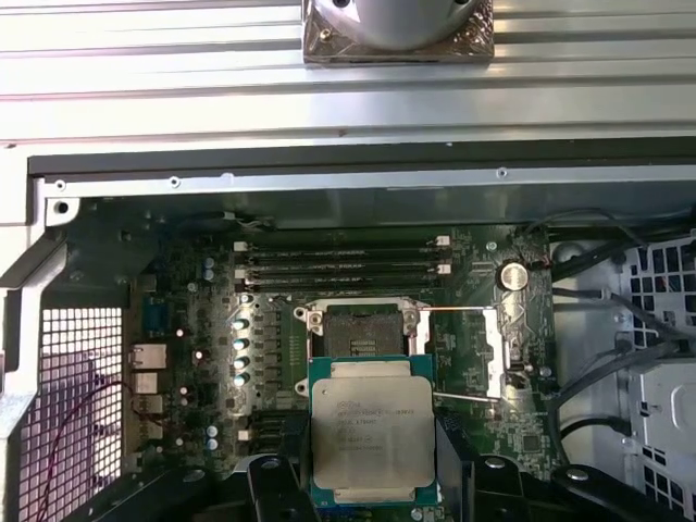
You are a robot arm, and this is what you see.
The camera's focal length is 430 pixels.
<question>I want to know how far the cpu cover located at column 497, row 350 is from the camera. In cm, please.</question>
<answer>31.9</answer>
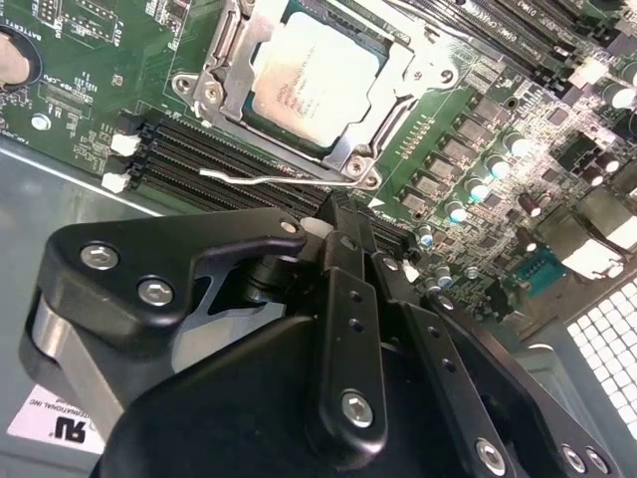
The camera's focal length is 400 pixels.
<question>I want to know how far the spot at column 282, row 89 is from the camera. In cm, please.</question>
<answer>15.8</answer>
